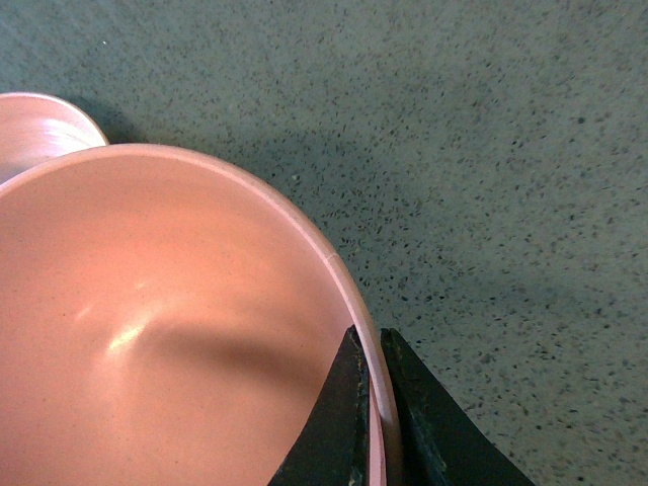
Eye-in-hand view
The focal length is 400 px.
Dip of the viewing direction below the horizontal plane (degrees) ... 68 deg
